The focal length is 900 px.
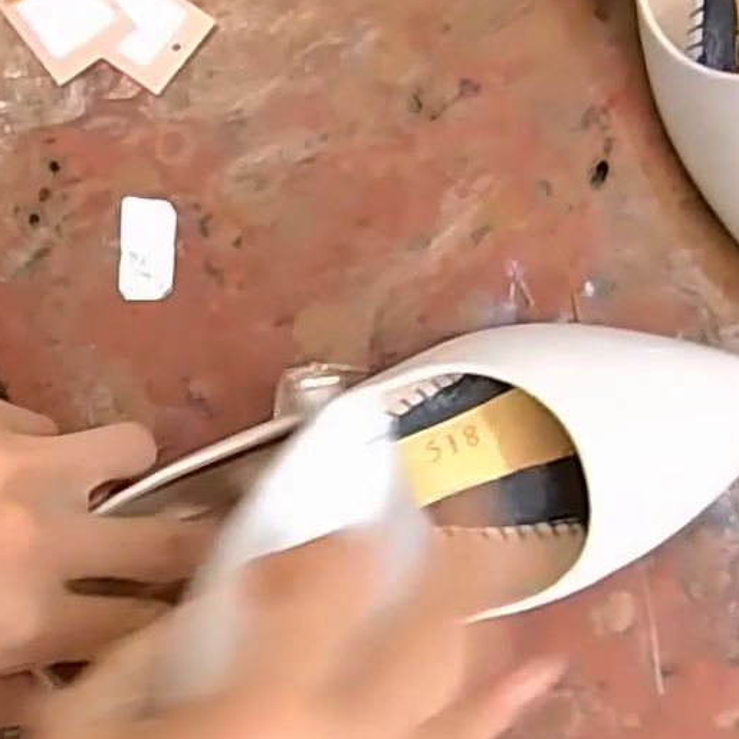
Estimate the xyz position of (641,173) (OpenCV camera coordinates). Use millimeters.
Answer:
(109, -80, 350)

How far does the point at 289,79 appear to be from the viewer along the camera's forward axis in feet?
1.171

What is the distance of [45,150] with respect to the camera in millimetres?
350

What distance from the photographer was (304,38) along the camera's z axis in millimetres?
357

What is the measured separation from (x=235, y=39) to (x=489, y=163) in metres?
0.116

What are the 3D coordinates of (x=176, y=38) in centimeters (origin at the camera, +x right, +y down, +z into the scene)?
(-7.8, -13.6, 35.3)

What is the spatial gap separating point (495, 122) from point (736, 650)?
0.216m

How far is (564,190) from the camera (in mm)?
348

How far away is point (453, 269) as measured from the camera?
34.7 cm

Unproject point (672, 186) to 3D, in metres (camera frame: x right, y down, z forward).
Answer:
(0.121, -0.075, 0.350)

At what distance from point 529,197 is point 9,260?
20.2cm

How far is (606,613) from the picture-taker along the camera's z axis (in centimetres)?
34.0

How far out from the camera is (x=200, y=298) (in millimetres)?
350

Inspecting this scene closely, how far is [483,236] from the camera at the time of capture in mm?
346

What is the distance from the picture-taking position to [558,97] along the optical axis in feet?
1.148

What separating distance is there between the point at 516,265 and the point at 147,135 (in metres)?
0.154

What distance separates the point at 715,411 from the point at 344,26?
8.17 inches

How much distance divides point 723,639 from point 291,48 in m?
0.280
